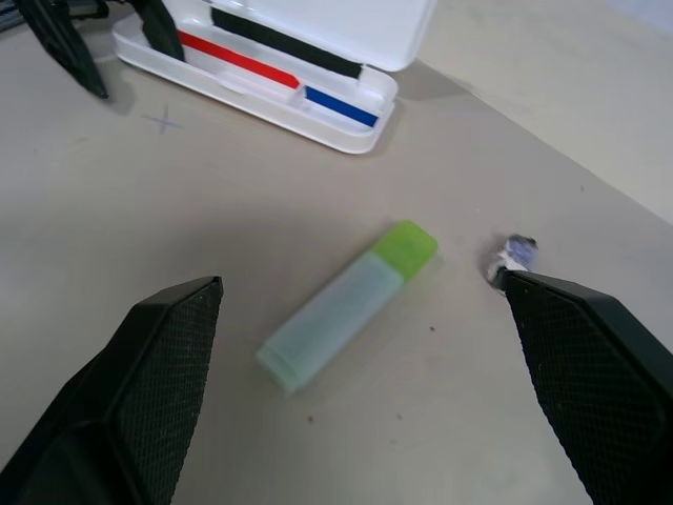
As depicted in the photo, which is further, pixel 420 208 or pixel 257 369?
pixel 420 208

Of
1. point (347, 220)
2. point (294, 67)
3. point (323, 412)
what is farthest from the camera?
point (294, 67)

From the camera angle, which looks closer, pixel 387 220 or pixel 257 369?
pixel 257 369

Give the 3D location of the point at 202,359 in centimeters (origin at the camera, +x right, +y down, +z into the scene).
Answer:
(-2.7, 2.3, 8.7)

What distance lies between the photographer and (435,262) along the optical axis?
233mm

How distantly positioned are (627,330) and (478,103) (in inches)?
12.45

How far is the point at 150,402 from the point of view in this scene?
6.3cm

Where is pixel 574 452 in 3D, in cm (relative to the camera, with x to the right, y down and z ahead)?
(4.3, 3.6, 7.2)

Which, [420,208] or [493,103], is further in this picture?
[493,103]

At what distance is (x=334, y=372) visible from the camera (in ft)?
0.603

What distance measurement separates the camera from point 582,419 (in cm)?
7.0

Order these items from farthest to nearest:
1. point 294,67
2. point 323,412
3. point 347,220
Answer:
1. point 294,67
2. point 347,220
3. point 323,412

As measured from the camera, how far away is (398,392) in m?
0.182

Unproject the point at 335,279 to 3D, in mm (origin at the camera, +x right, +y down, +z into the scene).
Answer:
(3, 14, 210)

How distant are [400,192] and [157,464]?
22.2 centimetres

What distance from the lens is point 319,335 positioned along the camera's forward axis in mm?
192

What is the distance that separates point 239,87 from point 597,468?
0.261 meters

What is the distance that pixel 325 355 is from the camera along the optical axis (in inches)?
7.39

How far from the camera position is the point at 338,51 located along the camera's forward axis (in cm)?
29.1

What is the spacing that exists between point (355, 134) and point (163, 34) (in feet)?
0.473

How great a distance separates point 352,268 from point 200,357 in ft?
0.437

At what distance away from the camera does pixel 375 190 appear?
0.259 metres
